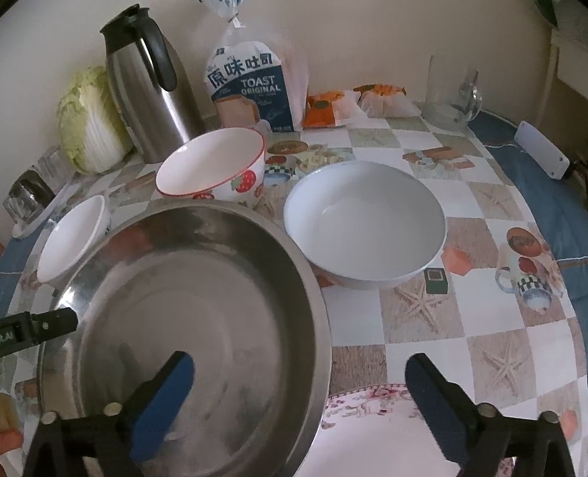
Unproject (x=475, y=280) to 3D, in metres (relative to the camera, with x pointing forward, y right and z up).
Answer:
(0.185, 0.156, -0.030)

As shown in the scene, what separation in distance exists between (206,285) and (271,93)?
0.881 ft

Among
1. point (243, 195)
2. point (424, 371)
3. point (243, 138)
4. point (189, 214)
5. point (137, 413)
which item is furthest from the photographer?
point (243, 138)

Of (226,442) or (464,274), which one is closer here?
(226,442)

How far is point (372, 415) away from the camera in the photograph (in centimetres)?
12.8

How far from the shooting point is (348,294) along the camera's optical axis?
19.6cm

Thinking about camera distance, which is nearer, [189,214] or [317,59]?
[189,214]

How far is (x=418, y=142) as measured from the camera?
1.066ft

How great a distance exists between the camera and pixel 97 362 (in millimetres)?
151

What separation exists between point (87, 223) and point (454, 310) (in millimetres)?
400

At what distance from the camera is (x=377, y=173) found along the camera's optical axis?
208 millimetres

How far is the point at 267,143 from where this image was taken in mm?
353

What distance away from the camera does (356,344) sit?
16.9 centimetres

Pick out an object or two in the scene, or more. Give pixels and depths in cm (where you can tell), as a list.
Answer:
- large steel pan [190,340]: 15.8 cm
- glass jug [451,92]
- small white bowl [72,237]: 24.8 cm
- floral plate [378,455]: 11.3 cm
- white power strip [541,149]
- strawberry bowl [211,169]: 28.7 cm

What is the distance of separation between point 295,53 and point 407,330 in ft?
1.220

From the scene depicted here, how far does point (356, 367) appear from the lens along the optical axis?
0.158m

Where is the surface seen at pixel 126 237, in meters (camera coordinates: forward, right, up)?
(0.195, -0.145, 0.006)

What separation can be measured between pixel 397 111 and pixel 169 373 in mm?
438
